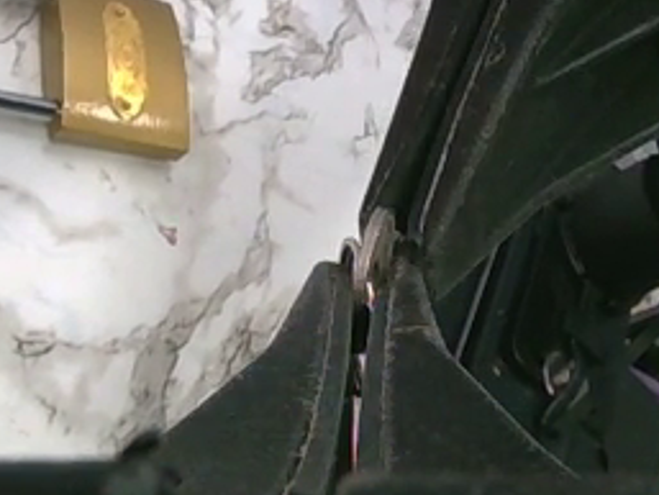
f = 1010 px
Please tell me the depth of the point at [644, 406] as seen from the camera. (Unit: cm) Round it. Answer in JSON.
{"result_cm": 51}
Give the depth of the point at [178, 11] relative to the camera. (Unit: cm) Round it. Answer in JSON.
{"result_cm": 42}
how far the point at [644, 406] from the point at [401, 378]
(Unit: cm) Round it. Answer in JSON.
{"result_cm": 45}
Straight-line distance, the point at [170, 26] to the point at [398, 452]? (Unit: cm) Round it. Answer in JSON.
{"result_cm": 33}
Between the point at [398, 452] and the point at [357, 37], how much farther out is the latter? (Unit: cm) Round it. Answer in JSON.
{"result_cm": 41}
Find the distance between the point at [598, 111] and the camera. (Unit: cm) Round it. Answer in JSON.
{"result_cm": 18}
